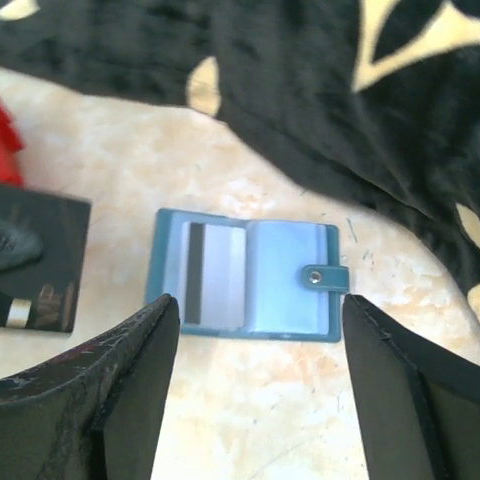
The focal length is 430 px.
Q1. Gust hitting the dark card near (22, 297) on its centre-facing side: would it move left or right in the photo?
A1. Left.

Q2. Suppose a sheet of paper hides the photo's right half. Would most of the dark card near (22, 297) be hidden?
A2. No.

